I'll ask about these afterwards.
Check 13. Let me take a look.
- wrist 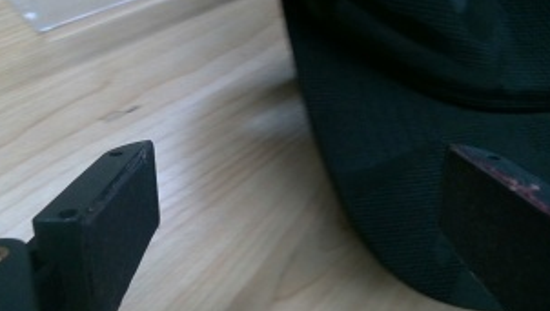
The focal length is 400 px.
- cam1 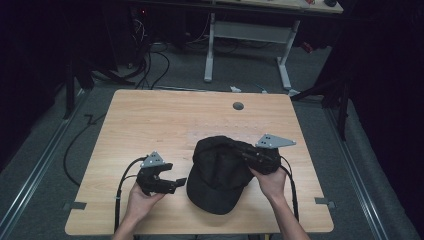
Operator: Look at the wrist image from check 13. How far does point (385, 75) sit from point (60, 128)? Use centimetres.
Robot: 14.3
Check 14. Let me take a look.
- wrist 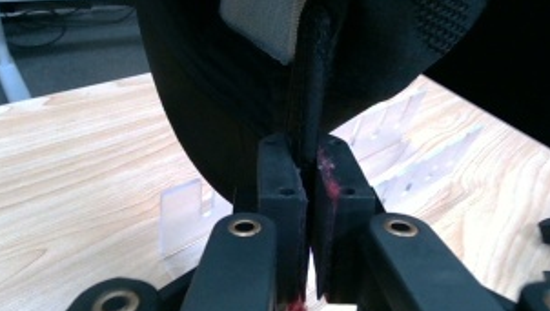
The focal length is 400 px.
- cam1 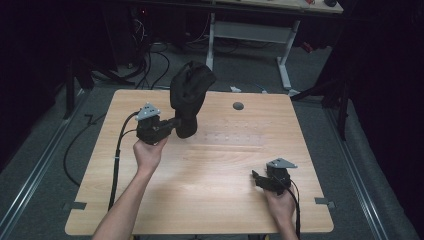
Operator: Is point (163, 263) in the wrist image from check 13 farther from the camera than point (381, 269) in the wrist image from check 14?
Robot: Yes.
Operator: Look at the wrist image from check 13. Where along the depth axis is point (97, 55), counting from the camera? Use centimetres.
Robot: 20.3
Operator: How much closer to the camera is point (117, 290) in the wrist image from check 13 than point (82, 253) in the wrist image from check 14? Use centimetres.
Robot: 19.1
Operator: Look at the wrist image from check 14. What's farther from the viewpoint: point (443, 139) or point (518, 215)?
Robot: point (443, 139)
